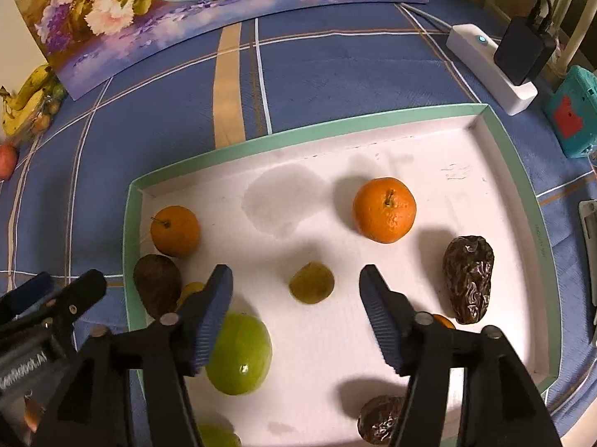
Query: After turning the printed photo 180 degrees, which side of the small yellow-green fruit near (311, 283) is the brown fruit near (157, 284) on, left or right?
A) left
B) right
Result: B)
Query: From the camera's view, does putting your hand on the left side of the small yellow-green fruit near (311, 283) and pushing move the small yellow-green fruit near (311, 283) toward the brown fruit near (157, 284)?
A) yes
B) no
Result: B)
